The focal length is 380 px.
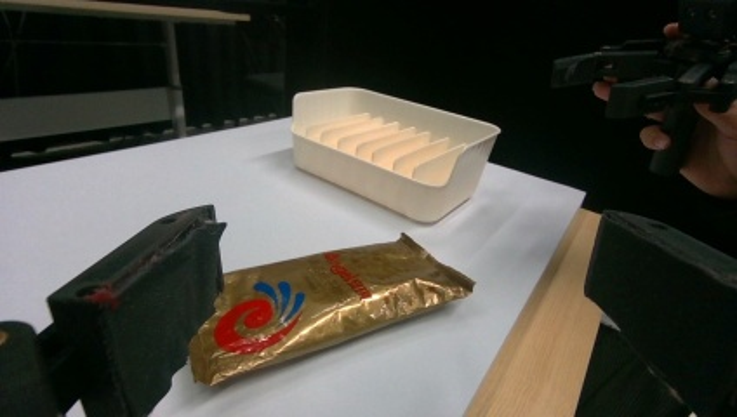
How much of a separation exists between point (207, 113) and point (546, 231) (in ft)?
8.111

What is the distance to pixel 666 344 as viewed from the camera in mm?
69

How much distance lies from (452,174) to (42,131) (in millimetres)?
1775

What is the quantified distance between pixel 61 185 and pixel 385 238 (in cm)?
33.9

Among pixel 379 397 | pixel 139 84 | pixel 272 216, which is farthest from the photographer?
pixel 139 84

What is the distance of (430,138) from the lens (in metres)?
0.489

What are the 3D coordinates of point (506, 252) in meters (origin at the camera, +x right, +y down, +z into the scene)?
(0.141, 0.045, 0.377)

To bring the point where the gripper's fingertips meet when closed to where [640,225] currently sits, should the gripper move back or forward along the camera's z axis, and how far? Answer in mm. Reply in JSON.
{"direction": "back", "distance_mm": 34}

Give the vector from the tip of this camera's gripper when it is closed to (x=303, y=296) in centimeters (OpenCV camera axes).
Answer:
(-5.2, 5.1, 13.5)

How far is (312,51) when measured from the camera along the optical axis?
60.33 inches

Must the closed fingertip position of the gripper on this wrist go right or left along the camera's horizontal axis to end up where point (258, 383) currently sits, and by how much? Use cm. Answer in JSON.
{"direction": "left", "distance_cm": 7.4}

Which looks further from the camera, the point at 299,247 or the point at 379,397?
the point at 299,247

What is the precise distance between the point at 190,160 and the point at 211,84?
219.7 cm

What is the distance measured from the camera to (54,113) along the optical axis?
4.864ft

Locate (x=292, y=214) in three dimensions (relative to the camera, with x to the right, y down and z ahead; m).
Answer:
(-0.077, 0.007, 0.393)

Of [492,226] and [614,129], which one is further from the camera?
[614,129]

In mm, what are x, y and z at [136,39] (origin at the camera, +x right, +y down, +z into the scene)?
(-1121, -824, 1817)

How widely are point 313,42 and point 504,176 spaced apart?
47.37 inches

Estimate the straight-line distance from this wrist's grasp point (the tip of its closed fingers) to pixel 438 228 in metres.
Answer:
0.298

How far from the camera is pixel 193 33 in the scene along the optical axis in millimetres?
2198

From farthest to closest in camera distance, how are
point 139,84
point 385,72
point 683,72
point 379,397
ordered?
point 139,84
point 385,72
point 683,72
point 379,397

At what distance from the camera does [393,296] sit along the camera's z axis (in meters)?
0.260

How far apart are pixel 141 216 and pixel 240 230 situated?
0.311ft

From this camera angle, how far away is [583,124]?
85.7 cm

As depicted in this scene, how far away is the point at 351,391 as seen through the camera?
22.0cm

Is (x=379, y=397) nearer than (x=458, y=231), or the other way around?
(x=379, y=397)

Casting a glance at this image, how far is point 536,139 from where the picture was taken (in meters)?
0.941
